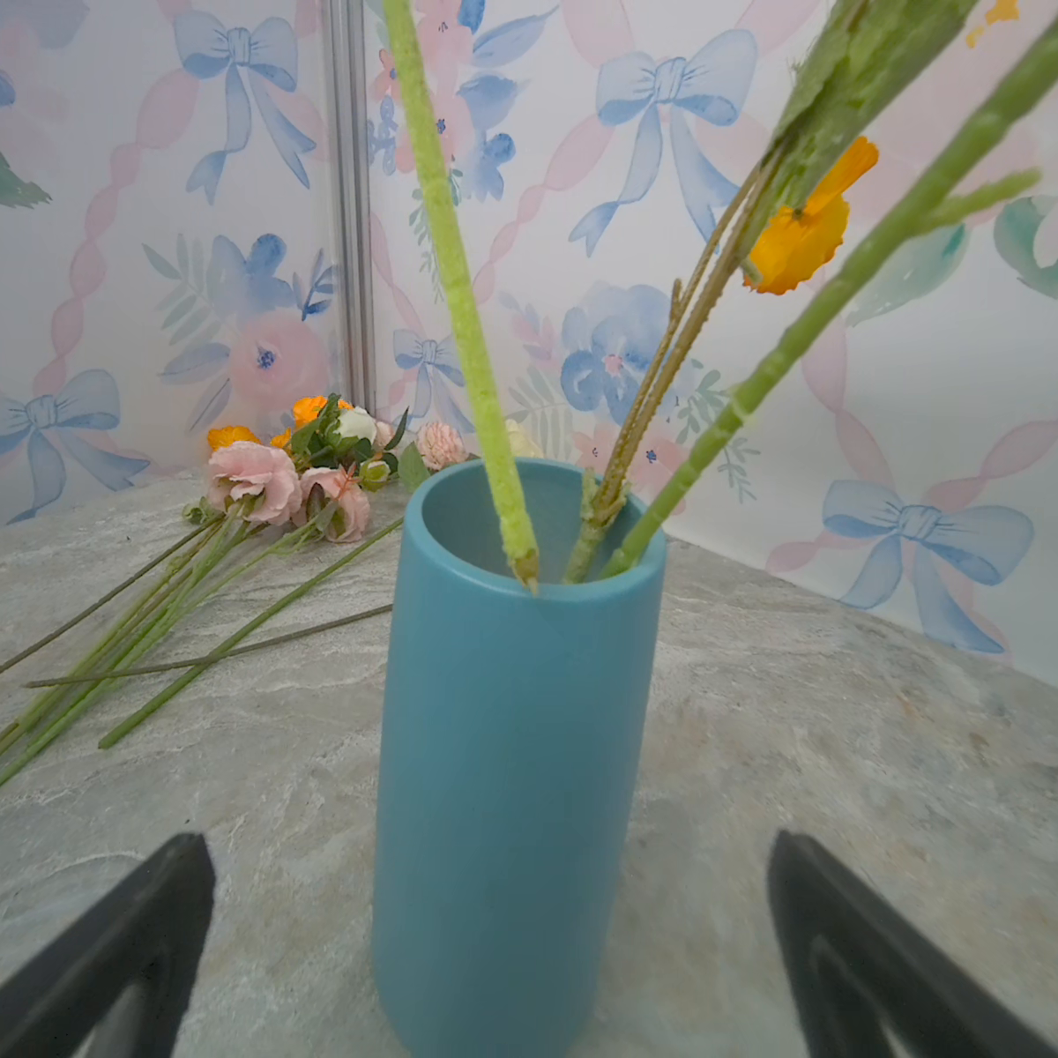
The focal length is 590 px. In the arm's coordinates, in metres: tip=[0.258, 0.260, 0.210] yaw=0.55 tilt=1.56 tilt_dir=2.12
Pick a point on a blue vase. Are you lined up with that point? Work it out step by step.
Blue vase: pixel (515, 692)
Spot straight below the gripper: below the picture
Error right in the picture ≈ 0.009 m
Error up in the picture ≈ 0.051 m
Picture right, in the arm's axes = (cos(yaw), sin(yaw)) = (cos(0.55), sin(0.55)) = (0.853, 0.523)
Picture up, in the arm's axes = (-sin(yaw), cos(yaw)) = (-0.523, 0.853)
Move = error right × picture right + error up × picture up = 0.009 × (0.853, 0.523) + 0.051 × (-0.523, 0.853) = (-0.019, 0.048) m
Goal = tip + move = (0.258, 0.260) + (-0.019, 0.048) = (0.239, 0.308) m
Distance to move = √((-0.019)² + 0.048²) = 0.052 m
Lined up (within 0.02 m)? 0.052 ≥ 0.02, so no
